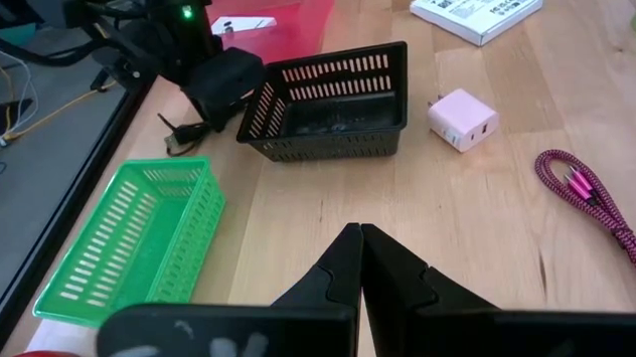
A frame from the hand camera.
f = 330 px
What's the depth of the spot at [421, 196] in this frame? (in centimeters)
It's about 27.4cm away.

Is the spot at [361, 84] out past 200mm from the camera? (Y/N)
Y.

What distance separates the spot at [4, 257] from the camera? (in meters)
It's about 1.708m away.

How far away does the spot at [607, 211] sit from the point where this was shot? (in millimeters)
I'd say 218mm.

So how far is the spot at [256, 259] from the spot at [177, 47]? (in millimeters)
My estimate is 209mm.

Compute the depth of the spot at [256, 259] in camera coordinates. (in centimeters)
About 28.7cm from the camera.

